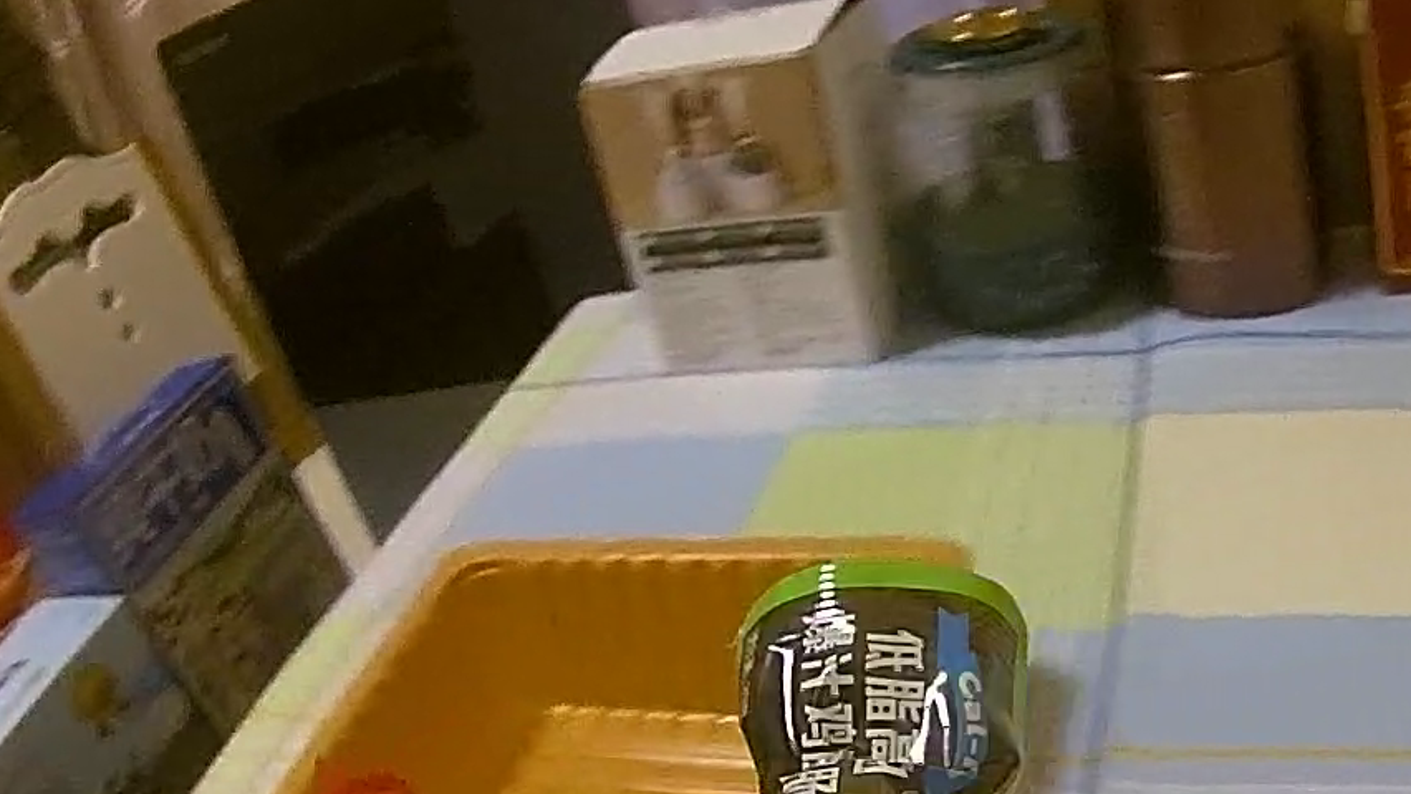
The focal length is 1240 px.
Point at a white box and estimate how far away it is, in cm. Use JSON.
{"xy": [737, 140], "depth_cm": 60.7}
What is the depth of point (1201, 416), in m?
0.568
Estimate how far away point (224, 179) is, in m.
0.927
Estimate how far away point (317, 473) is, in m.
1.104
